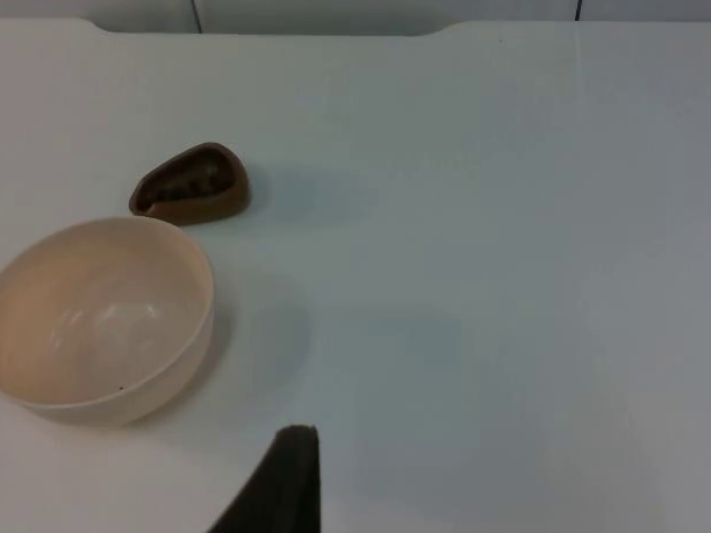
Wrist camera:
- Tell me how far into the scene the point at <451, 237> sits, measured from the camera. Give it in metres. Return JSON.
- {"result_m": 0.531}
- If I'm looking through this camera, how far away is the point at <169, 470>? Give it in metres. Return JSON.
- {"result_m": 0.421}
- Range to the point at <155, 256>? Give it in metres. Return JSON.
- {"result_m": 0.478}
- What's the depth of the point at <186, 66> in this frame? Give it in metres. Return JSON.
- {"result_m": 0.716}
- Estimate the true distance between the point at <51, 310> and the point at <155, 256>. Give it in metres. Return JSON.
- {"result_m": 0.076}
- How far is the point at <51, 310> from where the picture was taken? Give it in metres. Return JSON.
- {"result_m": 0.473}
